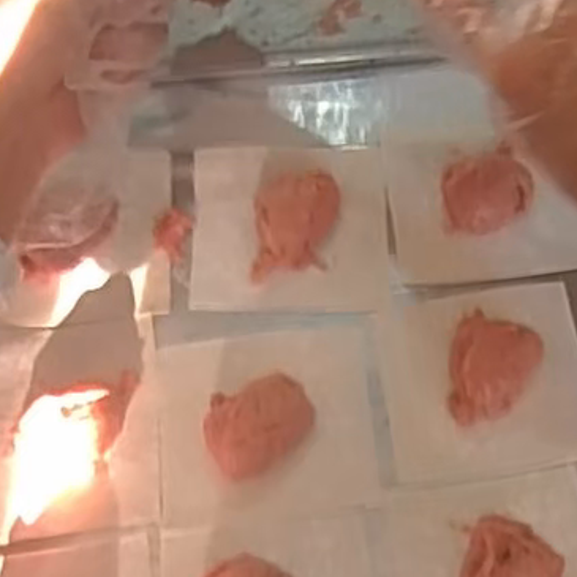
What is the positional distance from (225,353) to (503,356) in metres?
0.113

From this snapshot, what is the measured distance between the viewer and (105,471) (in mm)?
403

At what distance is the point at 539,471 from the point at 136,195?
0.205 m

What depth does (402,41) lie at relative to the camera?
0.469 metres

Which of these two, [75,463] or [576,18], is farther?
[75,463]

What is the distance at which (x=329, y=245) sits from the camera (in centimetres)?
43.5

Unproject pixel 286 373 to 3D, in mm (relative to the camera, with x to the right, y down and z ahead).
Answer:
(0, 34, 414)

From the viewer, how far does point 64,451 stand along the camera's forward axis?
1.290ft

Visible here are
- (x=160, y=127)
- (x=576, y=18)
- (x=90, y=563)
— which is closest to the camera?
(x=576, y=18)

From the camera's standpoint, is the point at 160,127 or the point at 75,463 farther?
the point at 160,127

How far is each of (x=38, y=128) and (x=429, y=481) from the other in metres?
0.193

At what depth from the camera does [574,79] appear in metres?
0.325

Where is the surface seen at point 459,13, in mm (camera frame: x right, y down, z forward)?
(59, -95, 344)

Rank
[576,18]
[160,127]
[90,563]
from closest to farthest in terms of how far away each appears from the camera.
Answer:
[576,18], [90,563], [160,127]

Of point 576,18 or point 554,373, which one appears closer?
point 576,18

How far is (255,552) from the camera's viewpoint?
38.7cm

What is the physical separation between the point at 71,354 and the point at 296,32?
18.4 centimetres

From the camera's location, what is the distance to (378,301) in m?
0.424

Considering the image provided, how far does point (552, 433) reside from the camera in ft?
1.305

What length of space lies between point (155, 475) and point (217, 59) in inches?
7.66

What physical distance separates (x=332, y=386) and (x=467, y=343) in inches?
2.25

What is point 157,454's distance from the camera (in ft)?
1.325

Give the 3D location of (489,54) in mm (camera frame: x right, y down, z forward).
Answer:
(68, -79, 335)
